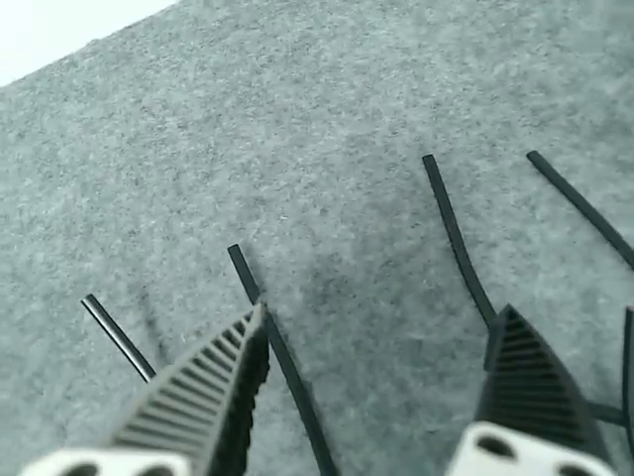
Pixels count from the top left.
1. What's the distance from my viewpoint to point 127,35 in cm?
~30.3 cm
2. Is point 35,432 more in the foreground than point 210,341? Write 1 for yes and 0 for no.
0
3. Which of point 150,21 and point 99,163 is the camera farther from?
point 150,21
